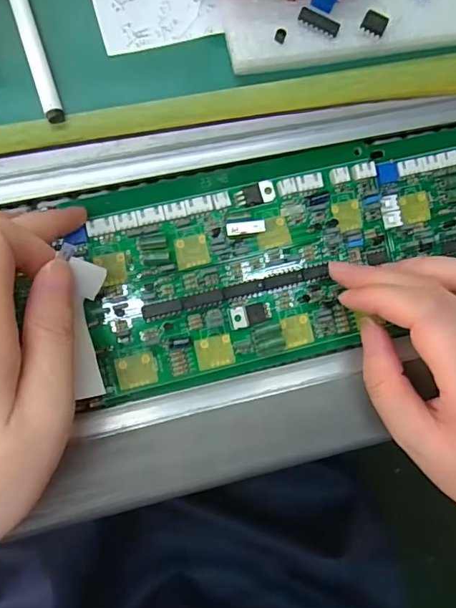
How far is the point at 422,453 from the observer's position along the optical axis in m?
0.208

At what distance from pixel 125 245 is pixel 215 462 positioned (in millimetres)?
111

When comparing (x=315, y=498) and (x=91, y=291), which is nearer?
(x=91, y=291)

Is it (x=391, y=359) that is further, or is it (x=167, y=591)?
(x=167, y=591)

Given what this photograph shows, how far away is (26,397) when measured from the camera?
159 mm

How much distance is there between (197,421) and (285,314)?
6.7cm

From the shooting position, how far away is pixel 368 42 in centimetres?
22.5

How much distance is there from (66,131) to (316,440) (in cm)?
18.1

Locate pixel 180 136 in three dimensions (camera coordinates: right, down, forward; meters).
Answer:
(-0.022, -0.077, 0.223)

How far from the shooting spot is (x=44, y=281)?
0.582ft

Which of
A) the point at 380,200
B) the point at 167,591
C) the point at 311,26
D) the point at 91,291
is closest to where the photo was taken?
the point at 91,291

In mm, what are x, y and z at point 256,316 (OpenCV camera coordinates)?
(14, 6, 233)

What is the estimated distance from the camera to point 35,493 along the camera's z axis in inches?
6.43

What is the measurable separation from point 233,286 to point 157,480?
96 millimetres

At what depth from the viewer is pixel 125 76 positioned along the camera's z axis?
0.732 ft

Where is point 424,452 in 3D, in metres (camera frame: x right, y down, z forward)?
(0.084, 0.063, 0.207)

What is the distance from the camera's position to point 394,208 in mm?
243

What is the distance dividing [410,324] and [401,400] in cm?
4.1

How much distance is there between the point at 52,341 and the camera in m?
0.171

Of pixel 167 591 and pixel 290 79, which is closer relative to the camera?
pixel 290 79

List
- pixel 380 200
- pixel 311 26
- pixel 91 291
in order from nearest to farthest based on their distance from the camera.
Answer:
1. pixel 91 291
2. pixel 311 26
3. pixel 380 200

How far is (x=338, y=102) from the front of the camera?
0.756 ft

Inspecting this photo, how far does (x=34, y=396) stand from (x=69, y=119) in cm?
12.4
